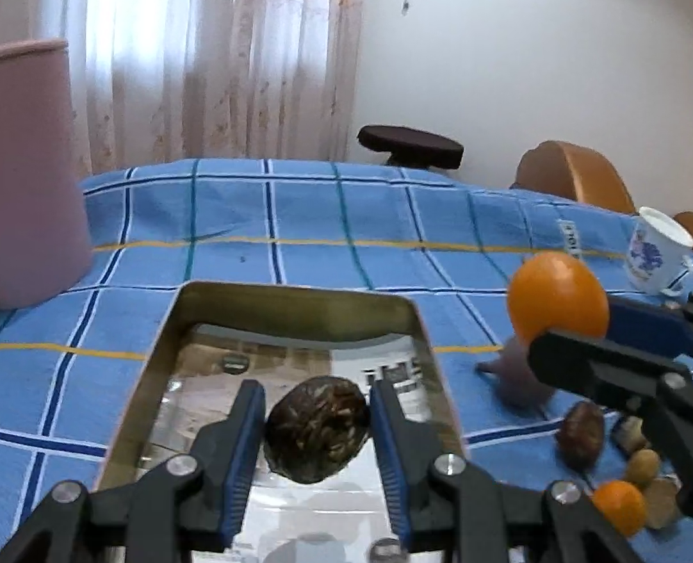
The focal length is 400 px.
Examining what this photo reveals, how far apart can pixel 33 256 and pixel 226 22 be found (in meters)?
1.234

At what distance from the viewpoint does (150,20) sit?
87.4cm

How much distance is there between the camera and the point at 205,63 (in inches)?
45.18

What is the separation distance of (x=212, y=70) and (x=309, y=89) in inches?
34.25

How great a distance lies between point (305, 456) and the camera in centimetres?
10.4

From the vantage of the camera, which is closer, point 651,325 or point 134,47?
point 651,325

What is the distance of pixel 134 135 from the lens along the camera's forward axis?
1.018 m

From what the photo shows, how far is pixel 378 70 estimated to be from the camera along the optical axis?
91.74 inches

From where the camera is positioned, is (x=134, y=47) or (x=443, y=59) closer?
(x=134, y=47)

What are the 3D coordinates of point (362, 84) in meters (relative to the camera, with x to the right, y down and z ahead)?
(0.124, -1.325, 2.398)

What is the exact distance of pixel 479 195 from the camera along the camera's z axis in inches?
17.78

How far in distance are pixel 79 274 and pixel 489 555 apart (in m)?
0.358

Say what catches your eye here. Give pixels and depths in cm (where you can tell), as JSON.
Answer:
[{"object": "open metal tin", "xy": [428, 361], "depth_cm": 21.1}, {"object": "small printed cup", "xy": [658, 252]}, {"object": "pink jug", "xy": [2, 175], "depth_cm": 19.9}, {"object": "blue checked tablecloth", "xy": [316, 246], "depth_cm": 38.4}]

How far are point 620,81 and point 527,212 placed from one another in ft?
7.943

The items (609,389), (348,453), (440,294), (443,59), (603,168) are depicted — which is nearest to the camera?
(609,389)

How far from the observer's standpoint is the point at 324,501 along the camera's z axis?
6.62 inches

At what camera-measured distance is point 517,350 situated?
0.229 metres

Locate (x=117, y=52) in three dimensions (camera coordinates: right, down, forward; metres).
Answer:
(-0.650, -0.681, 0.854)
